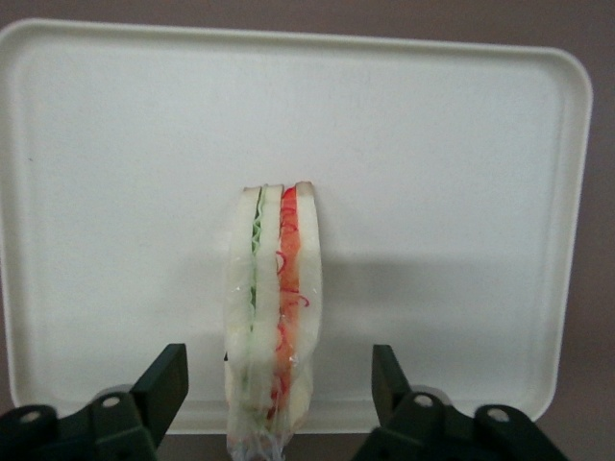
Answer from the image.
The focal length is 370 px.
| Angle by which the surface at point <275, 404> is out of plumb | 62° |
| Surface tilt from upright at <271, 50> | 90° |
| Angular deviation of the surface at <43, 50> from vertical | 88° |
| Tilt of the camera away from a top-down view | 7° |
